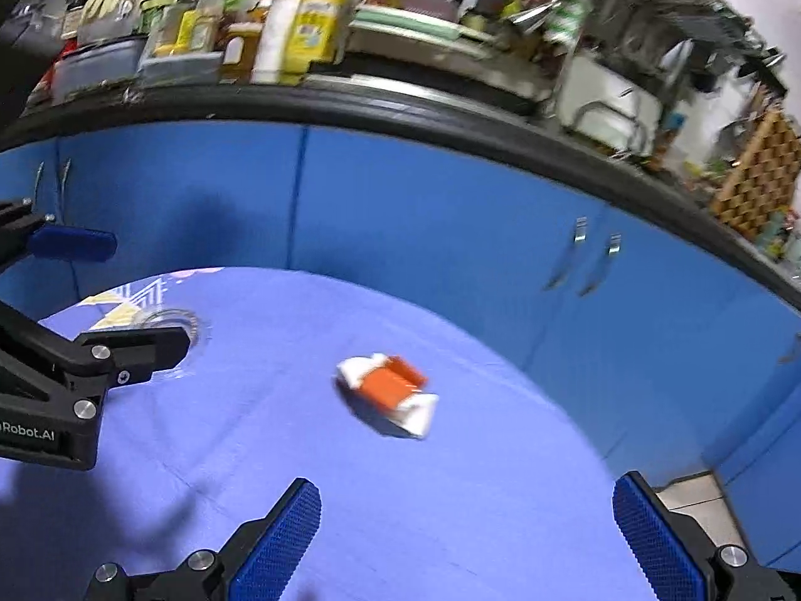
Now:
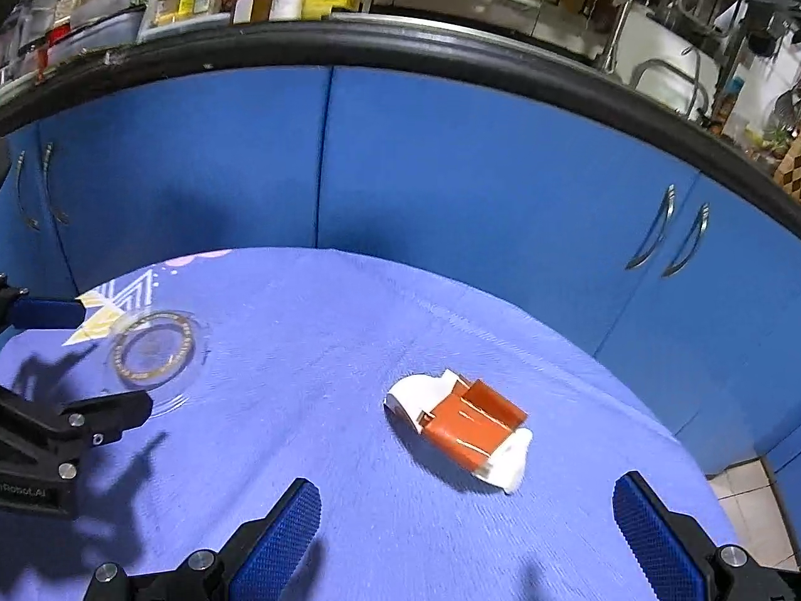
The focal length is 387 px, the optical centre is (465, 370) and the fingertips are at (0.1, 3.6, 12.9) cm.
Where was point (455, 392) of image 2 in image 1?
[381, 365]
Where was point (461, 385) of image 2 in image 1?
[386, 361]
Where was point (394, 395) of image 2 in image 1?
[336, 366]
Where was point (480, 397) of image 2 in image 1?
[397, 368]
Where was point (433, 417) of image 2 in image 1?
[364, 382]
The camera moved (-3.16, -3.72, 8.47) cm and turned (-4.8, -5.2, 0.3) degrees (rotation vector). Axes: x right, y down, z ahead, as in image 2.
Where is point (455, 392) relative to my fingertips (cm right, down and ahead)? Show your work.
Same point in image 1: (381, 365)
Lens distortion: small
Corrected for the turn = (381, 365) rotated by (4.8, 5.2, -0.3) degrees = (417, 333)
Parallax in y = 333 - 392 = -59 px
Pixels from centre = 333 - 370 = -37 px
Depth = (focal length * move down - pixels from centre * move ahead) / parallax = (387 * (-3.72) - (-37) * 8.47) / (-59) = (-1439.64 - (-313.39)) / (-59) = -1126.25 / (-59) = 19.1 cm
Right of the camera = (x - centre x) * depth / focal length = (455 - 465) * 19.1 / 387 = -0.5 cm
Down from the camera = (y - centre y) * depth / focal length = (392 - 370) * 19.1 / 387 = 1.1 cm
From the fingertips = (right, down, depth) - fingertips = (-0.5, 1.1, 19.1) - (0.1, 3.6, 12.9) = (-0.6, -2.5, 6.2) cm
Would closing now pinch that exact spot? no
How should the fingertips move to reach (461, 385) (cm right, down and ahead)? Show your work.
Same point in image 1: (386, 361)
Lens distortion: small
Corrected for the turn = (386, 361) rotated by (4.8, 5.2, -0.3) degrees = (422, 329)
Parallax in y = 329 - 385 = -56 px
Pixels from centre = 329 - 370 = -41 px
Depth = (focal length * move down - pixels from centre * move ahead) / parallax = (387 * (-3.72) - (-41) * 8.47) / (-56) = (-1439.64 - (-347.27)) / (-56) = -1092.37 / (-56) = 19.5 cm
Right of the camera = (x - centre x) * depth / focal length = (461 - 465) * 19.5 / 387 = -0.2 cm
Down from the camera = (y - centre y) * depth / focal length = (385 - 370) * 19.5 / 387 = 0.8 cm
From the fingertips = (right, down, depth) - fingertips = (-0.2, 0.8, 19.5) - (0.1, 3.6, 12.9) = (-0.3, -2.8, 6.6) cm
Would closing now pinch that exact spot? no
